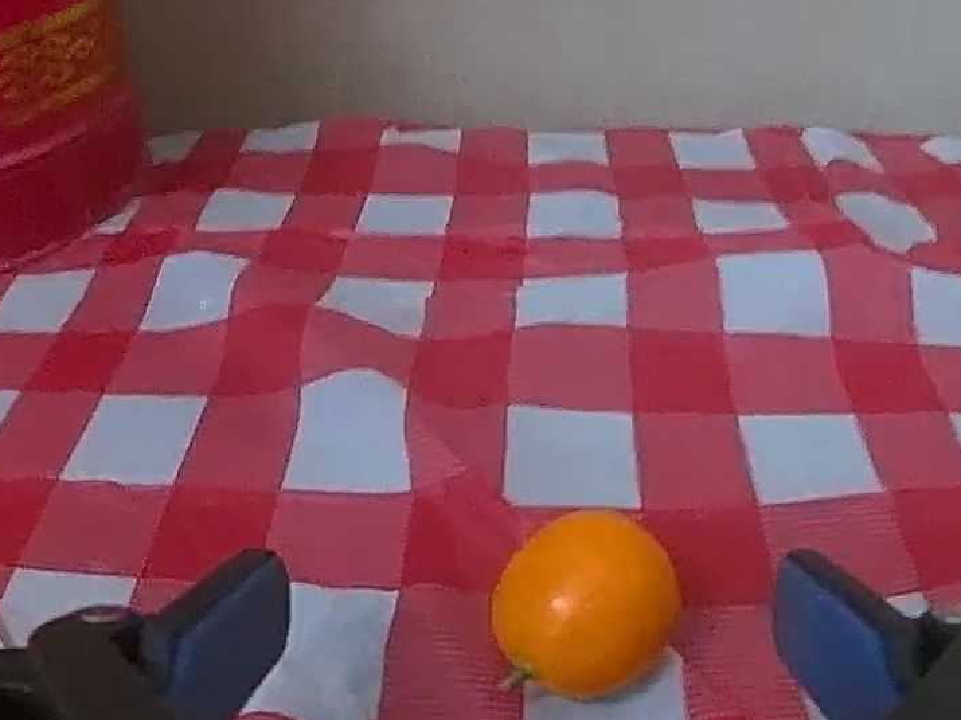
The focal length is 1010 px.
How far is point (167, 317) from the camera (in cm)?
27.4
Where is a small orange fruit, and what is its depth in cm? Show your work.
Location: (588, 603)
Edge pixels: (491, 604), (679, 604)
Apparent size = 679 − 491 = 188 px
True size ≈ 3.2 cm
Distance from the camera = focal length × true size / apparent size = 1010 × 3.2 / 188 = 17.2 cm
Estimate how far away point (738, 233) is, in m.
0.313
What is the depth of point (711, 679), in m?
0.171
